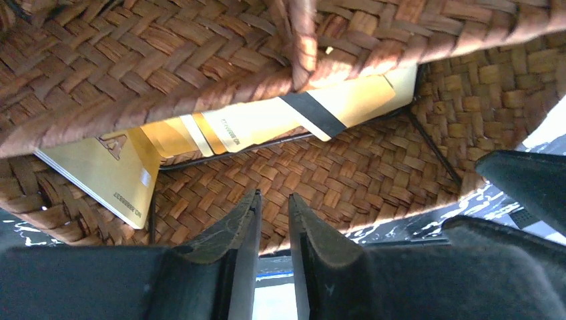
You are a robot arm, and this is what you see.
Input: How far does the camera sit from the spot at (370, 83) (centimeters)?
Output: 16.1 cm
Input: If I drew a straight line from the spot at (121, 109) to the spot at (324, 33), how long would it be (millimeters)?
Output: 60 mm
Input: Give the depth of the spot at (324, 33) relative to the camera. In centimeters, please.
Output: 8.5 cm
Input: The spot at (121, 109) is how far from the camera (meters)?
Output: 0.070 m
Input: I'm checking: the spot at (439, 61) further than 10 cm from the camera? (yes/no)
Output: yes
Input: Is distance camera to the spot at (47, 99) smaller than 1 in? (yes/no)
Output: no
